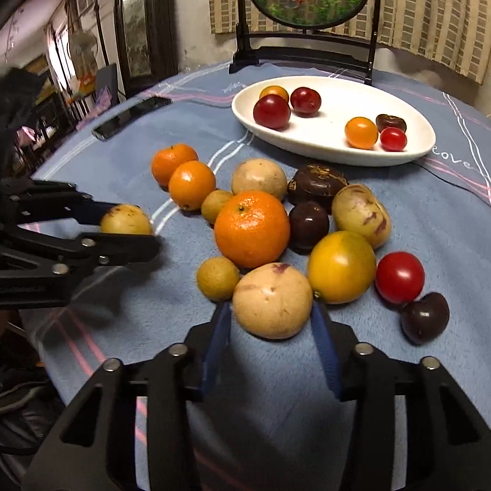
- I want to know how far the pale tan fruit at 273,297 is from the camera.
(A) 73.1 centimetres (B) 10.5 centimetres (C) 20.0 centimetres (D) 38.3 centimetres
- (B) 10.5 centimetres
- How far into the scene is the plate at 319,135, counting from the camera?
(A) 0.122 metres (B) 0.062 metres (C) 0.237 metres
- (C) 0.237 metres
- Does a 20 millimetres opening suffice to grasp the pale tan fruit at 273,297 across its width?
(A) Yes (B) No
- (B) No
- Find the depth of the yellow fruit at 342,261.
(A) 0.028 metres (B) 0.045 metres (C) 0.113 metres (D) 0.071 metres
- (C) 0.113 metres
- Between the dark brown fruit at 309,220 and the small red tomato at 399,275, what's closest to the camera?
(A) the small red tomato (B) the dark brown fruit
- (A) the small red tomato
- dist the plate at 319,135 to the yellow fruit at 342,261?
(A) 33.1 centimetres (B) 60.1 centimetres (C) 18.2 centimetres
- (C) 18.2 centimetres
